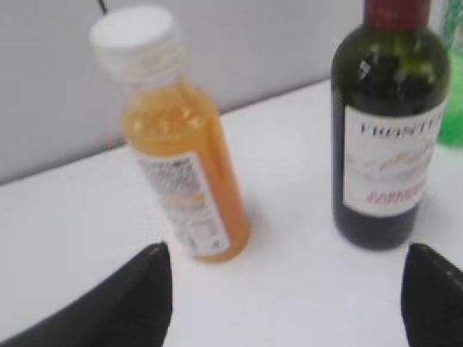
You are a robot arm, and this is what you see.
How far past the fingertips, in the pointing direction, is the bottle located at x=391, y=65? 10.3 cm
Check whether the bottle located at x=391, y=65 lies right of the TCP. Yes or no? yes
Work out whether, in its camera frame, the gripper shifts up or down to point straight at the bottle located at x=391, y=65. up
